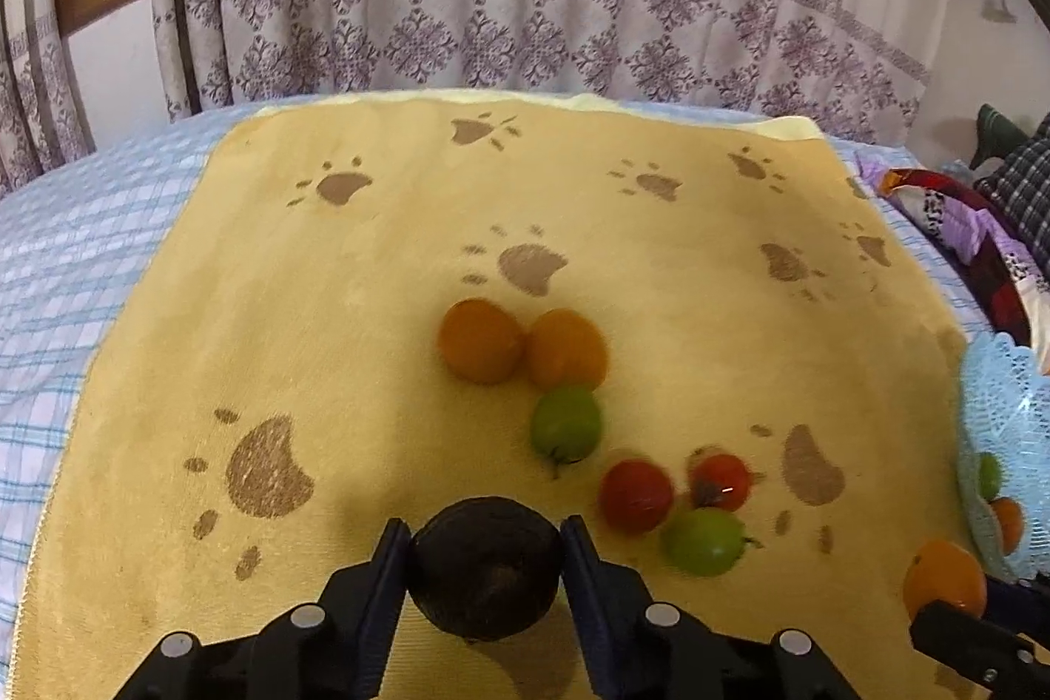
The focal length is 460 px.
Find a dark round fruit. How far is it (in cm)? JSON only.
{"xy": [487, 580], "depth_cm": 10.0}
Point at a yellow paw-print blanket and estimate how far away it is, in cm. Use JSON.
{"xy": [342, 340], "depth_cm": 20.4}
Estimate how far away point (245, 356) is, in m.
0.195
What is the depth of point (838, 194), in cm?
32.4
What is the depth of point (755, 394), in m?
0.204
